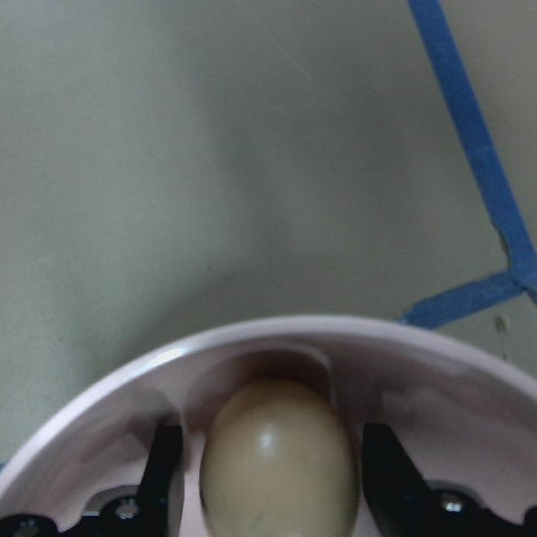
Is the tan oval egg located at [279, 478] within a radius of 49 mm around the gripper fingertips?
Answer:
Yes
